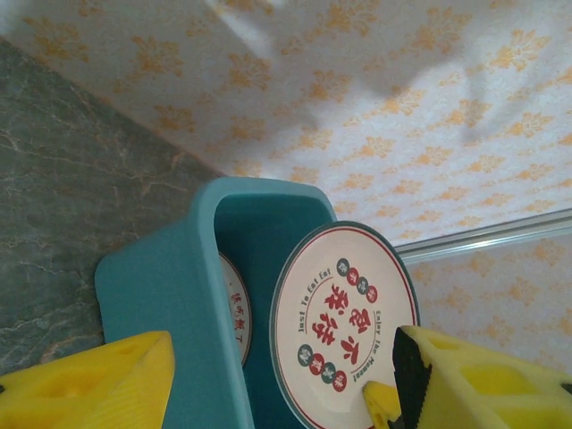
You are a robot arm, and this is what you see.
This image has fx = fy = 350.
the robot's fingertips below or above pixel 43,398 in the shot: above
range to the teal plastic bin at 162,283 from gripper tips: 21 cm
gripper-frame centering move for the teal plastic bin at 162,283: left by 10 cm / down by 10 cm
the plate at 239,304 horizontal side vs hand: left
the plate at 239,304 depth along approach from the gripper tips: 29 cm
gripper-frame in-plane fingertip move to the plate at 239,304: left by 6 cm / down by 23 cm
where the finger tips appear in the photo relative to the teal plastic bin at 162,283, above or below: below
